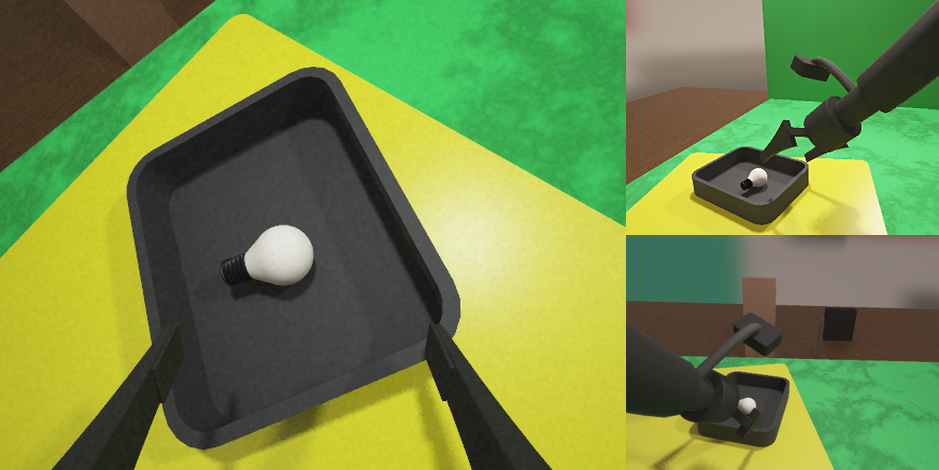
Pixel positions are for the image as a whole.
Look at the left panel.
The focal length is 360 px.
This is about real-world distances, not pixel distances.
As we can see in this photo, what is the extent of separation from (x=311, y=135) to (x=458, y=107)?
0.329ft

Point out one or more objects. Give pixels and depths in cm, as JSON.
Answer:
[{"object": "tray", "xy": [306, 321], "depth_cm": 21.9}, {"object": "bulb", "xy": [273, 258], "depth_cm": 20.0}]

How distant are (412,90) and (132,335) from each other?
259mm

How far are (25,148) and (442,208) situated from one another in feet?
7.80

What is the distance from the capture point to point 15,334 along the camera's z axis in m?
0.29

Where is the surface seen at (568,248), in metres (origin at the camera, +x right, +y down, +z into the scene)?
(0.135, 0.007, 0.192)

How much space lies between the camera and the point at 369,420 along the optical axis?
19.5 centimetres

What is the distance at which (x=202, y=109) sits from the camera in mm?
305

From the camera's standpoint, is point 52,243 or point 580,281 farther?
point 52,243

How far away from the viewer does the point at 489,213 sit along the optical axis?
0.688ft

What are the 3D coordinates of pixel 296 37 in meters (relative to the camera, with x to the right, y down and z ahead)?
(-0.014, -0.164, 0.301)

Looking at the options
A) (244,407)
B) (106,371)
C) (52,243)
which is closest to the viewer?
(244,407)

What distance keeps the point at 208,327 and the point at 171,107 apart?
19.7 cm

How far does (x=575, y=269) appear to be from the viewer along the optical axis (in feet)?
0.62

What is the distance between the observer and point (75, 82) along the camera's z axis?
1.98 meters

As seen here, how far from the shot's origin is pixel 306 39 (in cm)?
29.7

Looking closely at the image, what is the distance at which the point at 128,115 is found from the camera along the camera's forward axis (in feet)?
1.09

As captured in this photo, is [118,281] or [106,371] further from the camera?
[118,281]
